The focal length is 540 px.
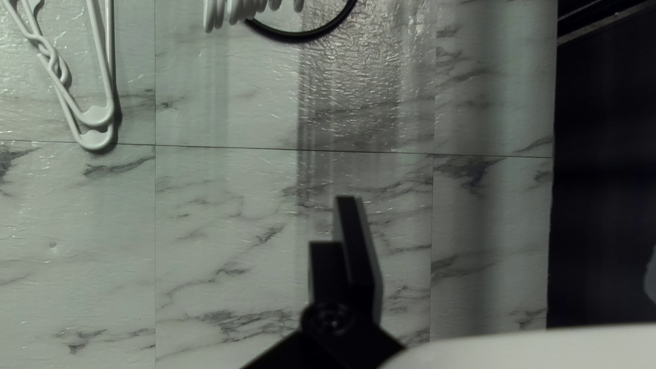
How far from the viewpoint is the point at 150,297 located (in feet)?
1.762

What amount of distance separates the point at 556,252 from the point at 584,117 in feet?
0.666

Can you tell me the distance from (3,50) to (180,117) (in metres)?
0.176

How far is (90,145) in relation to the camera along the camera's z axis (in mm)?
519

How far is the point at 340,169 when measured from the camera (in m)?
0.600

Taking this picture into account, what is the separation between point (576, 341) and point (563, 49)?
828 millimetres

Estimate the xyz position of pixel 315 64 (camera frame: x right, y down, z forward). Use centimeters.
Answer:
(-1.4, -13.0, 59.5)

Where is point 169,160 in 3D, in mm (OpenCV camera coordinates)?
(-163, -24, 547)

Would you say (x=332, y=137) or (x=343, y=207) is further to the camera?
(x=332, y=137)

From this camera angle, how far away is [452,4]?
643 millimetres

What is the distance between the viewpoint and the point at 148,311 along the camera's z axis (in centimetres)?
53.6

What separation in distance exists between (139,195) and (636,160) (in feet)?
1.971

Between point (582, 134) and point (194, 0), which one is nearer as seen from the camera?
point (194, 0)

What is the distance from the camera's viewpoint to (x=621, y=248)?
28.69 inches

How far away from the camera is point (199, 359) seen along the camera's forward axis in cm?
55.0

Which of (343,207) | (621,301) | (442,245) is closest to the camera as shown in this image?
(343,207)

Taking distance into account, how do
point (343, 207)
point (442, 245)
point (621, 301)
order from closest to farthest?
point (343, 207) < point (442, 245) < point (621, 301)

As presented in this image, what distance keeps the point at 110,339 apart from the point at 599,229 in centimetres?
64.4

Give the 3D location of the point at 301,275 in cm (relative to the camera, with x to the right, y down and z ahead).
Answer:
(-2.9, 10.1, 58.4)

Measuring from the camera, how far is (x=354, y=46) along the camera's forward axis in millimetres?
608

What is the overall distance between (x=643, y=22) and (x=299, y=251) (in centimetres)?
50.4

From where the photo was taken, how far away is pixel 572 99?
801mm

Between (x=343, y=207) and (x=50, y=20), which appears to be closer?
(x=343, y=207)
